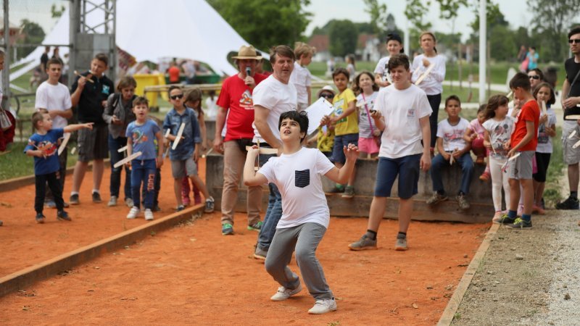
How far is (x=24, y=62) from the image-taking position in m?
21.6

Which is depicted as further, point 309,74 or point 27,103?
point 27,103

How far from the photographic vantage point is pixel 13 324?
21.8ft

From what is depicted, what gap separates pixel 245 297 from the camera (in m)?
7.48

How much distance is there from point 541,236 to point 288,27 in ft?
166

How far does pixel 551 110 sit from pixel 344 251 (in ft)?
12.0

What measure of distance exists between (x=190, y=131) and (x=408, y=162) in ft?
12.0

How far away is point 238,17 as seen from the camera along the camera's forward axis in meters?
60.2

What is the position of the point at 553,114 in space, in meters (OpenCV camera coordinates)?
(3.36, -0.62, 11.22)

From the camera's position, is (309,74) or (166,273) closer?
(166,273)

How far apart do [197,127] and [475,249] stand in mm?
4253

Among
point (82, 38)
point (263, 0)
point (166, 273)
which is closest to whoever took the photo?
point (166, 273)

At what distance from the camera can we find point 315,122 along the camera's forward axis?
29.9 ft

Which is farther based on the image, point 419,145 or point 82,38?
point 82,38

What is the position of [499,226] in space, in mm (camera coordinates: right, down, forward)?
(2416, 730, 10117)

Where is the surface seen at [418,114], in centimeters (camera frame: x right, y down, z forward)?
(136, -52, 932)

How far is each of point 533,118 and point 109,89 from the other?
620cm

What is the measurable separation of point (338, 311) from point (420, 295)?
88 cm

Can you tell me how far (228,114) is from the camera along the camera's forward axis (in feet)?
33.5

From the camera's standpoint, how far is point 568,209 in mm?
11297

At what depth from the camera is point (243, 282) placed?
8.05 m

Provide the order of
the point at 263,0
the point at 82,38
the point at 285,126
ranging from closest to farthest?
the point at 285,126 < the point at 82,38 < the point at 263,0

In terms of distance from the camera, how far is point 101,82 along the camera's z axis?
1274cm
